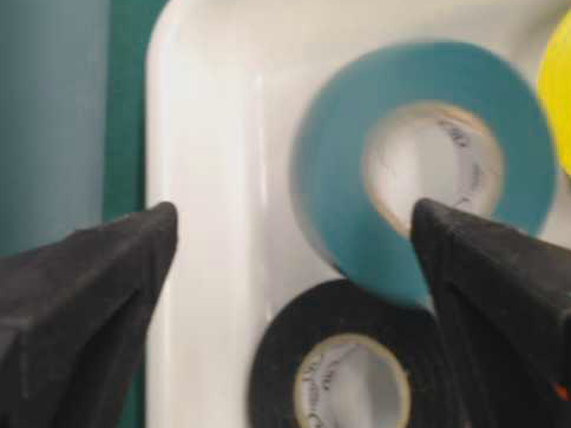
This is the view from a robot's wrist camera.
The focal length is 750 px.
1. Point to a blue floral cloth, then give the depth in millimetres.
not in view
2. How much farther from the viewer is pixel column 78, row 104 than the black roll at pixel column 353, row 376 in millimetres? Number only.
50
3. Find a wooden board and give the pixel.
not in view
